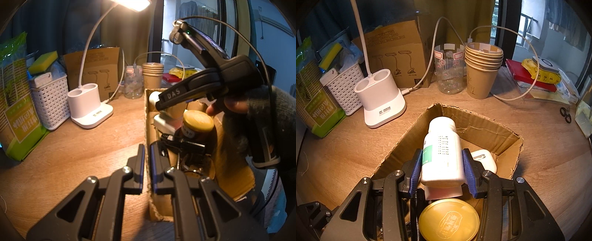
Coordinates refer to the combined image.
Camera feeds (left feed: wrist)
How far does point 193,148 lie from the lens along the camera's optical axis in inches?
6.07

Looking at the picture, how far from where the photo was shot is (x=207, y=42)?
82 millimetres

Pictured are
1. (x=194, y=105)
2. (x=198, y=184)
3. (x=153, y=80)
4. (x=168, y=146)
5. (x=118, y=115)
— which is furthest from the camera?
(x=153, y=80)

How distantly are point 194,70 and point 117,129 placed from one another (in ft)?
1.58

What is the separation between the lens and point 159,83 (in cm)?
36.9

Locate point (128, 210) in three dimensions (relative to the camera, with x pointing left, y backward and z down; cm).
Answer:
(2.4, -11.2, 11.8)

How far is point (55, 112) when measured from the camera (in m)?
0.21

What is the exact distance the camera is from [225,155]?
0.448 ft

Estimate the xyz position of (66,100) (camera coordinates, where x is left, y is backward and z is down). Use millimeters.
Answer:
(215, -243, -51)

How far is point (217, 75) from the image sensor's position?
84 mm

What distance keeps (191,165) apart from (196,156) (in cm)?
1.7

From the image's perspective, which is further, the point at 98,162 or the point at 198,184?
the point at 98,162

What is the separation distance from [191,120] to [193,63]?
104.42 inches

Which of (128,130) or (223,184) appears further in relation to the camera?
(128,130)

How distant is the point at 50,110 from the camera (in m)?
0.19

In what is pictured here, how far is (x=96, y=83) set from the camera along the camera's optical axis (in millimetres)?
307

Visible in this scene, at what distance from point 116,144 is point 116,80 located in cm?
21.4
